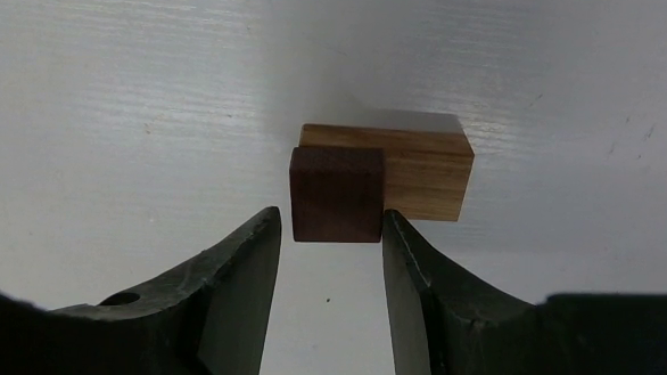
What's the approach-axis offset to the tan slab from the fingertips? ~1.6 cm
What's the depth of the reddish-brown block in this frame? ~13.1 cm
